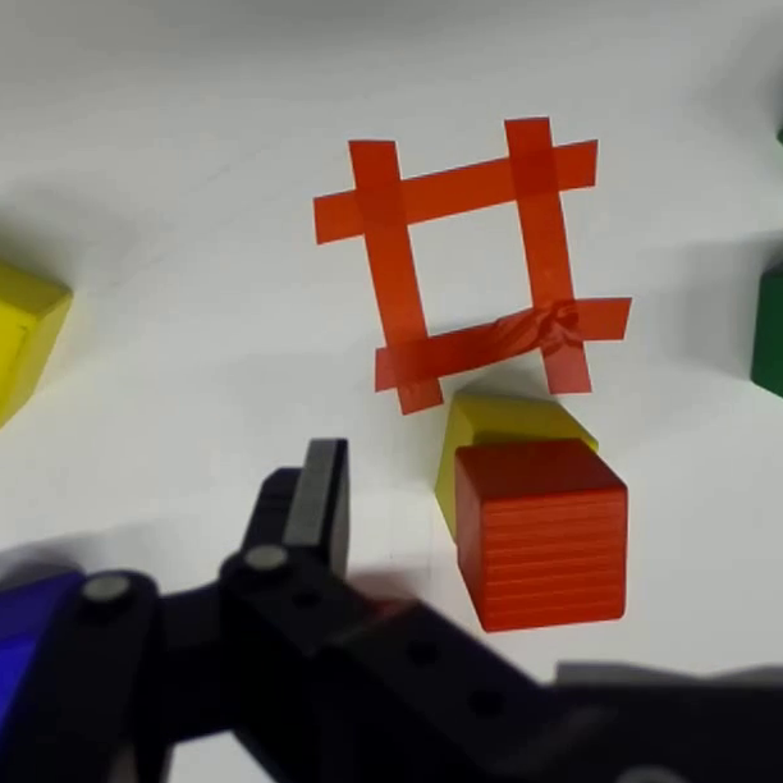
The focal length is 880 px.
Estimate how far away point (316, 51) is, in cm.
33.4
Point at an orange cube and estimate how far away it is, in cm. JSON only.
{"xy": [541, 497], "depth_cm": 28.0}
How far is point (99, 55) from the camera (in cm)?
32.5
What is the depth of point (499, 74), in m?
0.346
